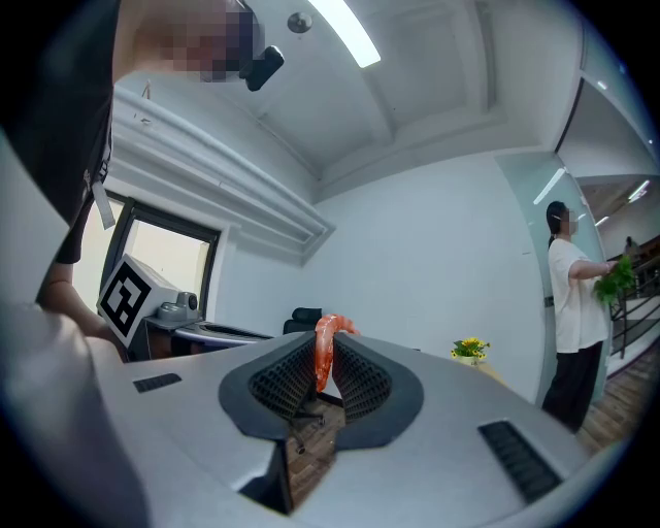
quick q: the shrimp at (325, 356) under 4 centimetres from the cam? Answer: no
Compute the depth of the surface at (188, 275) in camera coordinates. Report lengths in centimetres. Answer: 117.4 centimetres
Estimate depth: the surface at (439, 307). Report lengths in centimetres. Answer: 107.7 centimetres
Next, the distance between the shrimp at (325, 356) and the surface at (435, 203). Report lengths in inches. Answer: 65.0 inches
